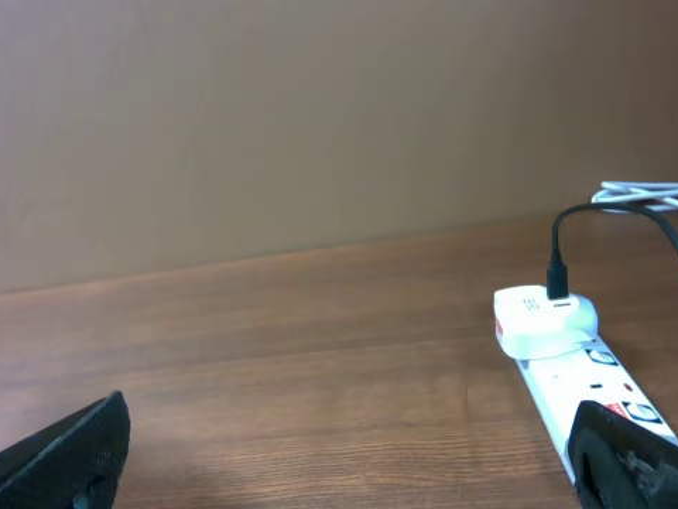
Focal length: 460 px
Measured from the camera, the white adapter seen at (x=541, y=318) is 32.0 centimetres away.
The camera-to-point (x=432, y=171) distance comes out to 59.0 centimetres.
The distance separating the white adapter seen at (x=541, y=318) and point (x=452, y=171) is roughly 30.9 centimetres.
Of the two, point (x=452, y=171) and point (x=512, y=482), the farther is point (x=452, y=171).
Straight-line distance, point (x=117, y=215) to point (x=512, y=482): 57.1 centimetres.
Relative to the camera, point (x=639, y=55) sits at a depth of 52.2 centimetres.
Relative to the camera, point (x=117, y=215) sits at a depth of 62.7 centimetres.
